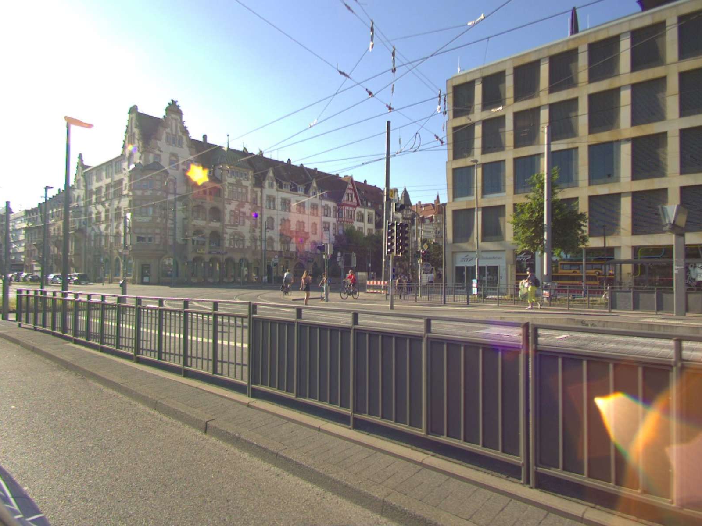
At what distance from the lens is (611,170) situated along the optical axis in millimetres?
31709

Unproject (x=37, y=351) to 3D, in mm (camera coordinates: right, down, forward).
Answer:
(-5479, 1501, 7582)

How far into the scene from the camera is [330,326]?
13262 mm

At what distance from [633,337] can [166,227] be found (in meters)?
60.0

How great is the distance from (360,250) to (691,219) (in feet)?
181

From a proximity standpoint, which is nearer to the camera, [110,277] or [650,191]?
[650,191]

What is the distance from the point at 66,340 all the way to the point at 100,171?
2822 inches

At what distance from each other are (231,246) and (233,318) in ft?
174

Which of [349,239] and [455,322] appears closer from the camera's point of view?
[455,322]

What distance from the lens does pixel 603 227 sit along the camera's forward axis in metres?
27.3

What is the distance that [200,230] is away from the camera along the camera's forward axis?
205ft

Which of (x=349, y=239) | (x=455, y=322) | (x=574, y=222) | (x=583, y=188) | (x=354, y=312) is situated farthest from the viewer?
(x=349, y=239)

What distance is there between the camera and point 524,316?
1427cm

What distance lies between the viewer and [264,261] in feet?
205

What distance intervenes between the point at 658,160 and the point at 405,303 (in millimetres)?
20536

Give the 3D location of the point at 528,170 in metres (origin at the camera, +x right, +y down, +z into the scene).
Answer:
(14.44, -7.32, 35.83)

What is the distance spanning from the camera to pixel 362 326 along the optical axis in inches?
513

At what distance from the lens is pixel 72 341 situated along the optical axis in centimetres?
868

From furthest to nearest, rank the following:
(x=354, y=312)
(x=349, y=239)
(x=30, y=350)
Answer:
(x=349, y=239) > (x=354, y=312) > (x=30, y=350)

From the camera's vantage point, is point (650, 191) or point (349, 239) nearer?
point (650, 191)

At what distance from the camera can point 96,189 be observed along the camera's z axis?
231 feet

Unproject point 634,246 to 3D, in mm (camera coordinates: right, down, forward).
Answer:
(19651, -1100, 30602)

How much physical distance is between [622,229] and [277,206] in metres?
55.4
